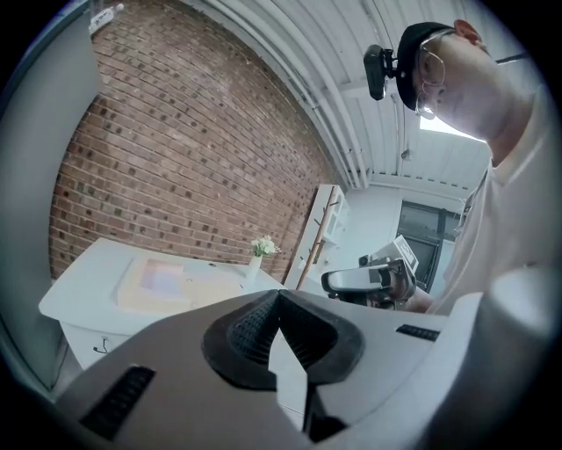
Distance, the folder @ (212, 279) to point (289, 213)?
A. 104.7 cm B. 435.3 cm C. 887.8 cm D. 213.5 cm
A. 104.7 cm
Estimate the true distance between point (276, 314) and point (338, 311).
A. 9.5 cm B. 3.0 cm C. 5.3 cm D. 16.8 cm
C. 5.3 cm
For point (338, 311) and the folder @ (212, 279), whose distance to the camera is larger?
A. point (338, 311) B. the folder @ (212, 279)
B. the folder @ (212, 279)
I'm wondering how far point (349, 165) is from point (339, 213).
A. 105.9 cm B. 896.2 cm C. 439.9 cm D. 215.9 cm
A. 105.9 cm
